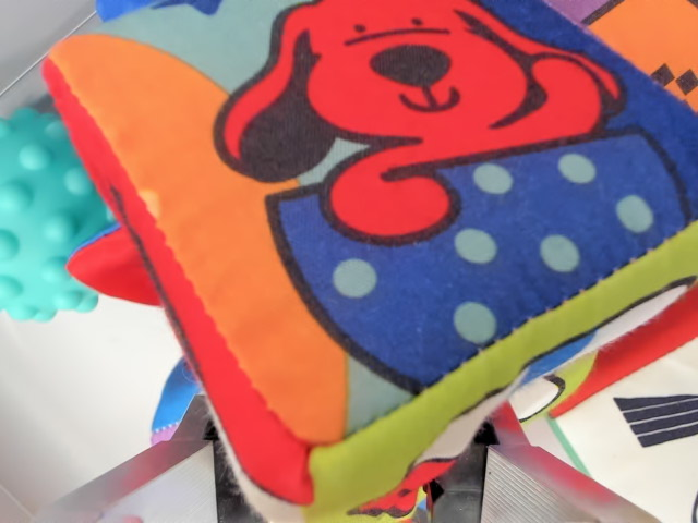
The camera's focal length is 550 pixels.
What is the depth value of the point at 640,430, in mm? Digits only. 154
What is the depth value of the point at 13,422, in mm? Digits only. 242
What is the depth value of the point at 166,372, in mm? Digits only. 235
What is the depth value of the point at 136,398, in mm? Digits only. 239
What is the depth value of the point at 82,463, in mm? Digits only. 250
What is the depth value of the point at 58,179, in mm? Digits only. 153
